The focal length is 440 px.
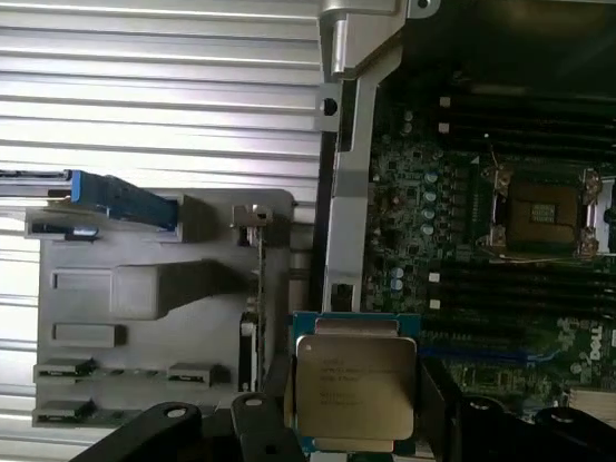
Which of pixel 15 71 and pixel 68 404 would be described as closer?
pixel 68 404

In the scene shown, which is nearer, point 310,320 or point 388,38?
point 310,320

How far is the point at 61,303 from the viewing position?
37.6 cm

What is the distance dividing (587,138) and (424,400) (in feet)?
1.032

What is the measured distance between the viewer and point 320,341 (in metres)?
0.138

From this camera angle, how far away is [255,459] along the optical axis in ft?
0.256

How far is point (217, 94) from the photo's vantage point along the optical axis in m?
0.386

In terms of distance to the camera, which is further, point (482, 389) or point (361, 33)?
point (482, 389)

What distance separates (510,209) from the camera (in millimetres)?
347

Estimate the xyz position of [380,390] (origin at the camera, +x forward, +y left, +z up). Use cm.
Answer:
(13.5, -2.3, -5.0)

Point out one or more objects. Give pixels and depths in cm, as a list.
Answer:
- cpu (355, 390): 13.6 cm

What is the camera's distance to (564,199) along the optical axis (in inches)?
13.60

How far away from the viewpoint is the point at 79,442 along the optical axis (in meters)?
0.375

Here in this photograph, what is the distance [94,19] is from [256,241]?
0.267m

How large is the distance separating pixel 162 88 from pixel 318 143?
0.145 meters

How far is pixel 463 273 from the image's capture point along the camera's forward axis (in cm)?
34.4

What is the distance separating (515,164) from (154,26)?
0.330m

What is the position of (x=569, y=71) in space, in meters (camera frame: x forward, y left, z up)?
(0.304, -0.184, 0.112)
